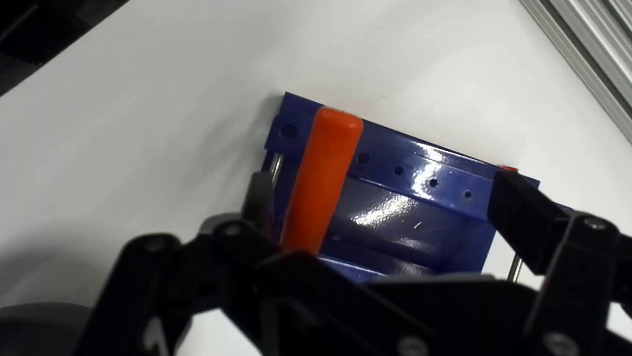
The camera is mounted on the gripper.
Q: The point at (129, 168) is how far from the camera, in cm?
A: Its depth is about 29.2 cm.
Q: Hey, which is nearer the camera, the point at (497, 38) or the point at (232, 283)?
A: The nearer one is the point at (232, 283).
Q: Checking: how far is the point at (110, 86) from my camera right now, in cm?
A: It's roughly 28.8 cm from the lens.
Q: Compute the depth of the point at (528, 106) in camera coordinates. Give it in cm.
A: Roughly 31.8 cm.
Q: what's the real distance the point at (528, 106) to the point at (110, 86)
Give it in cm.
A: About 32.2 cm apart.
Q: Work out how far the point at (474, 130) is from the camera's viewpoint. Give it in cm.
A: 31.4 cm from the camera.
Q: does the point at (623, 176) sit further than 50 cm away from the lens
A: No.
